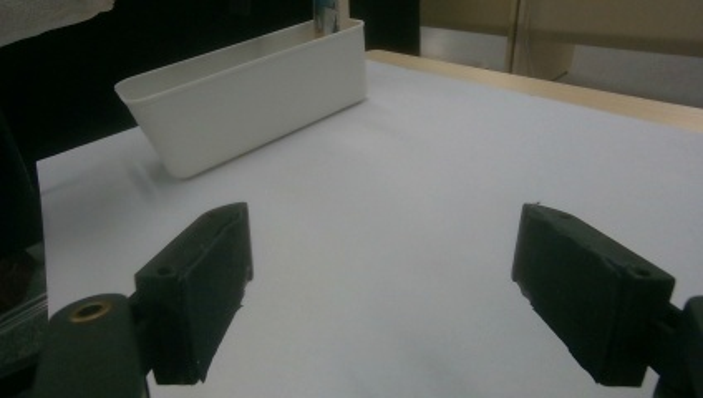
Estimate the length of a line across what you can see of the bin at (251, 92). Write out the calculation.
True size ≈ 25.6 cm
Edges: (145, 132), (363, 52)
Size in the image = √((363 - 145)² + (132 - 52)²) = 232 px
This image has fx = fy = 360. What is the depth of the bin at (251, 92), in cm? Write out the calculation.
Distance = focal length × true size / size in the image = 360 × 25.6 / 232 = 39.7 cm
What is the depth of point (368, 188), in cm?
32.6
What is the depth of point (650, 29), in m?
1.323
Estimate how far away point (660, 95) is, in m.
1.749
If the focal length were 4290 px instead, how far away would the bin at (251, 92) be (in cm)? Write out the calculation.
Distance = focal length × true size / size in the image = 4290 × 25.6 / 232 = 473.4 cm
